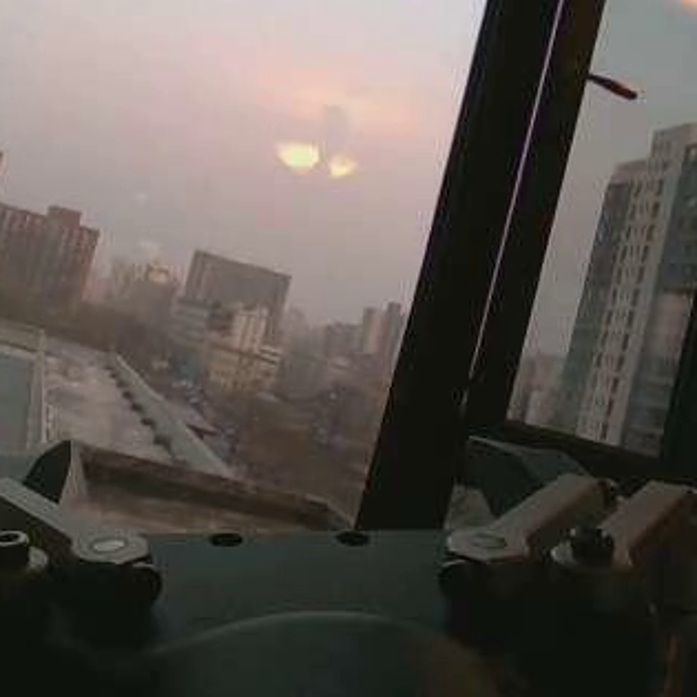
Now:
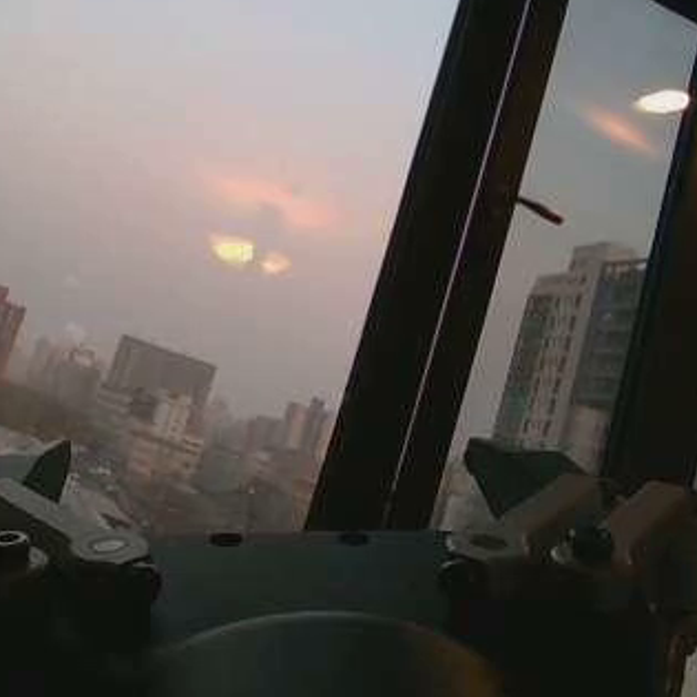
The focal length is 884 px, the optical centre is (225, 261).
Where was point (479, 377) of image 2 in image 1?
[557, 268]
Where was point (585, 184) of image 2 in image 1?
[662, 61]
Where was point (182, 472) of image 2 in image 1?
[262, 381]
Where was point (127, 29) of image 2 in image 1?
out of view
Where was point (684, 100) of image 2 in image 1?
out of view
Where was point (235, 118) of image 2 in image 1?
[291, 22]
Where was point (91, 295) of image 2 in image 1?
[161, 212]
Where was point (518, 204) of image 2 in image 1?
[589, 82]
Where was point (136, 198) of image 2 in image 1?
[197, 112]
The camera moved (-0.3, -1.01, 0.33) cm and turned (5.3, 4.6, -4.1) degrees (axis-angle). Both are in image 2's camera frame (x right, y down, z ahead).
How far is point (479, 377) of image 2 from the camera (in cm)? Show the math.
In image 1: (557, 268)
Lens distortion: small
Without the rotation = (557, 268) rotated by (-5.3, -4.6, 4.1) degrees = (476, 370)
Shift in y = 370 - 377 = -7 px, too small to triangulate
Depth by eye ≈ 131.0 cm
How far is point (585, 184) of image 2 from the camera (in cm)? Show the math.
In image 1: (662, 61)
Lens distortion: small
Without the rotation = (662, 61) rotated by (-5.3, -4.6, 4.1) degrees = (581, 178)
Shift in y = 178 - 184 = -6 px, too small to triangulate
Depth by eye ≈ 137.2 cm
